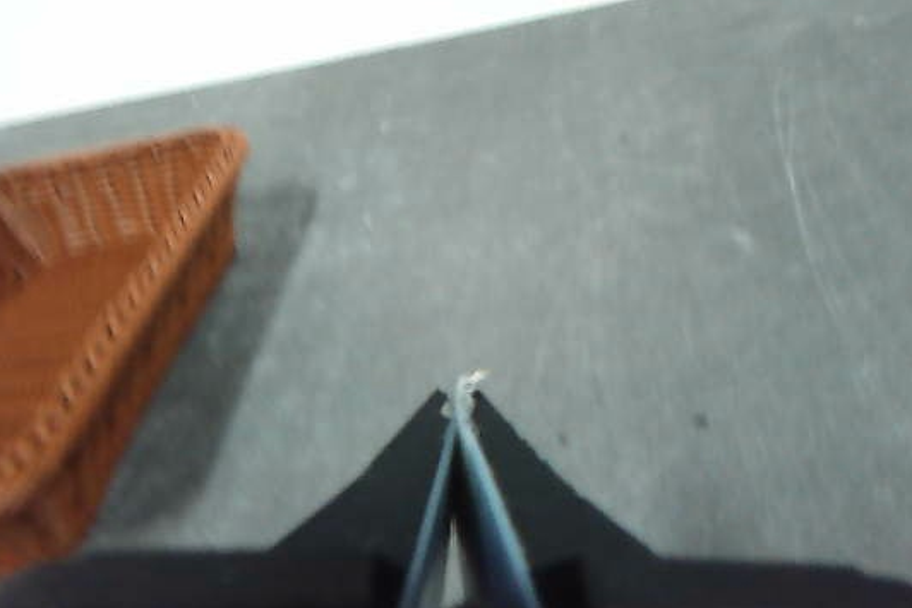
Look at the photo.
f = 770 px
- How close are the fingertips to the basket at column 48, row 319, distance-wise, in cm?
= 38.9
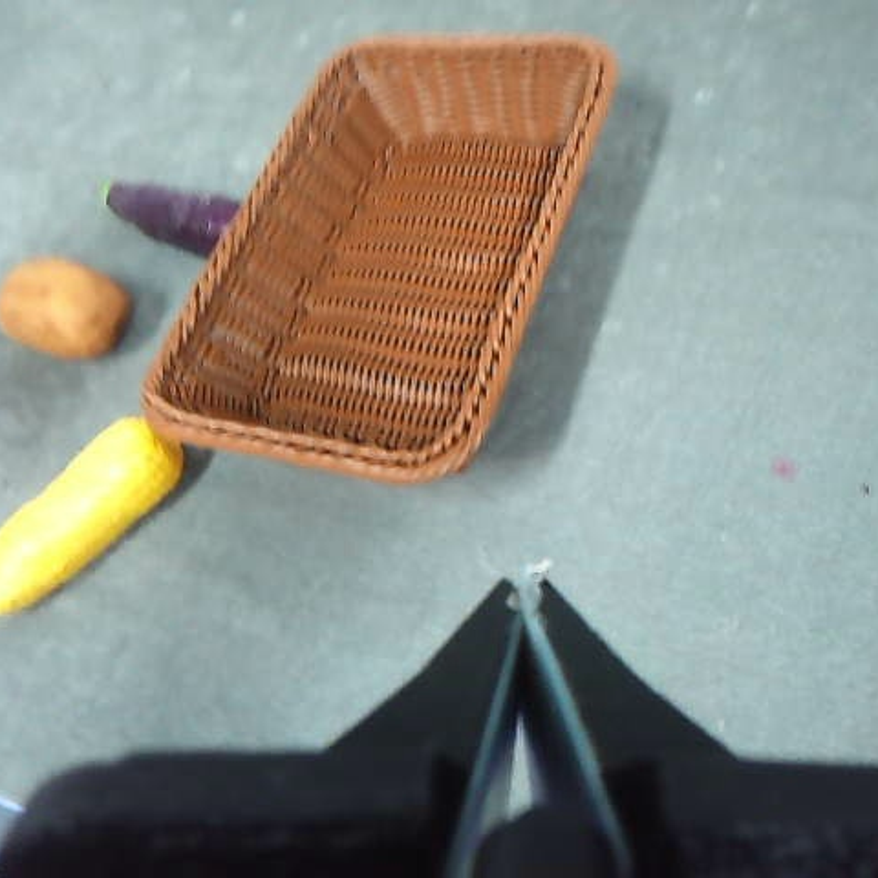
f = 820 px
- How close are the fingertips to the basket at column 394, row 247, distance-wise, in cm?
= 41.5
